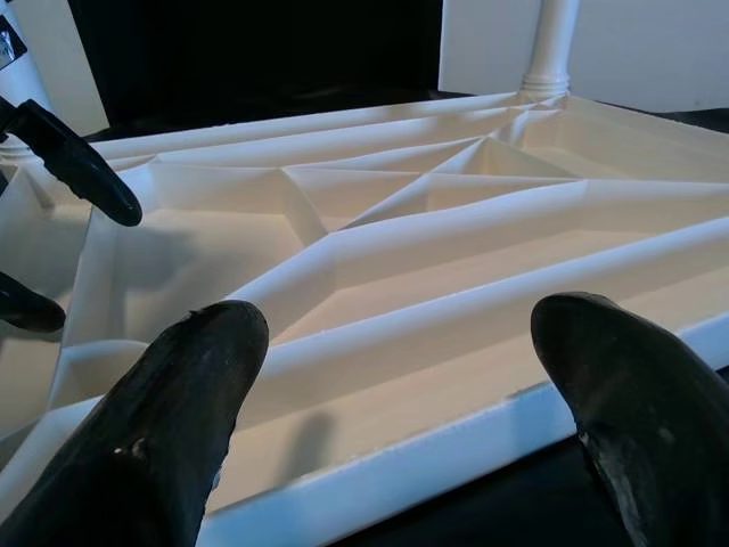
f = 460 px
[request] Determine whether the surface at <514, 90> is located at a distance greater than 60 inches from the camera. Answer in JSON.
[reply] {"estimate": false}
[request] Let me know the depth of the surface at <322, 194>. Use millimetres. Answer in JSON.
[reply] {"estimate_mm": 311}
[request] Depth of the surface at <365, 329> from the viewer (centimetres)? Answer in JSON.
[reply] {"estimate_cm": 16.5}
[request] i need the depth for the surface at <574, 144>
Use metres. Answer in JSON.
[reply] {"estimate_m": 0.419}
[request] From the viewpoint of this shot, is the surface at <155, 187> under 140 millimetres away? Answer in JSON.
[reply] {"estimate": false}
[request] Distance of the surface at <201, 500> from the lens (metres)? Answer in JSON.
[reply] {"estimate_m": 0.070}
